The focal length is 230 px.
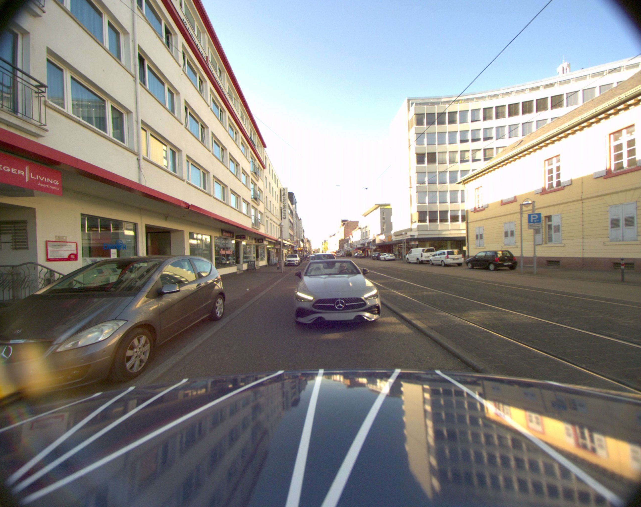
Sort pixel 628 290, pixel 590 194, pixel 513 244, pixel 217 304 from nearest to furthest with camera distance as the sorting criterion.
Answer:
pixel 217 304 < pixel 628 290 < pixel 590 194 < pixel 513 244

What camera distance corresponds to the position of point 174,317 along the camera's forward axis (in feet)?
12.2

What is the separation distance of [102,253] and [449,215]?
4157 centimetres

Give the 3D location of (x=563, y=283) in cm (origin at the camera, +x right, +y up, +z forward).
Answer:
(1121, -139, 1036)

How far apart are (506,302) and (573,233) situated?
13560 mm

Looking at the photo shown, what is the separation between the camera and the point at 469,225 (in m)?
24.4

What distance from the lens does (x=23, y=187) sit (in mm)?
4030

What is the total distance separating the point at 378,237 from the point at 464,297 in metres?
55.8

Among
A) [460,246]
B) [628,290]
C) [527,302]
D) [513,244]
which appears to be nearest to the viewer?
[527,302]

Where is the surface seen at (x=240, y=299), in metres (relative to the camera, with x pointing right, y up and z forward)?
(-3.09, -1.76, 8.76)

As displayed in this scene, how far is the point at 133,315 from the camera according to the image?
303 centimetres

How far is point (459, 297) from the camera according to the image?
7.41 metres

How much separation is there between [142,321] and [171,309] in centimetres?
54

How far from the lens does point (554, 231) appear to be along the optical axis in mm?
15605

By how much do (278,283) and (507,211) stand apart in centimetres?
2031

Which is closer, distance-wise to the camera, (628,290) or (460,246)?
(628,290)

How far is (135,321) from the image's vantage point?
9.90ft

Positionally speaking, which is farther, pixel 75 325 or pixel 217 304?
pixel 217 304

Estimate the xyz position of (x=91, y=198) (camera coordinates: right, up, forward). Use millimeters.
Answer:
(-6360, 1510, 6344)

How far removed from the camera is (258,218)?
26.2 metres

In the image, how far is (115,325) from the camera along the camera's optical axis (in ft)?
9.13

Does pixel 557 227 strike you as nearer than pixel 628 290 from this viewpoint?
No

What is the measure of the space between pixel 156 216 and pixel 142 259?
1932mm
